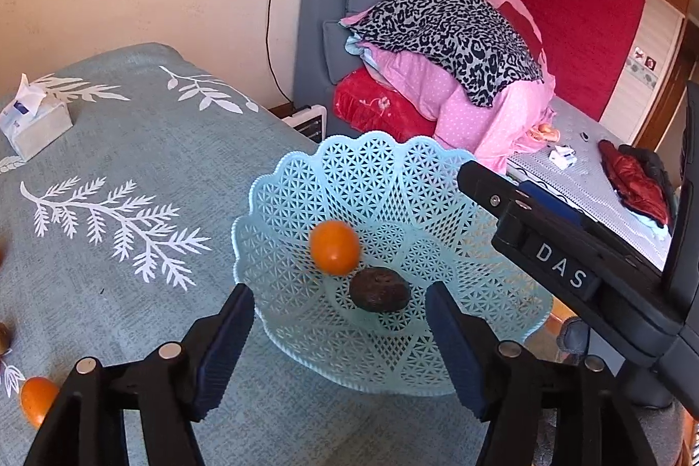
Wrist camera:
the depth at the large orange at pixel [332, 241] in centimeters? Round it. 21 cm
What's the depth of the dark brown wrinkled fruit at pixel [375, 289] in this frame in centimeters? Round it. 19 cm
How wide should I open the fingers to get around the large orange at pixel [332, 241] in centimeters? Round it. 3 cm
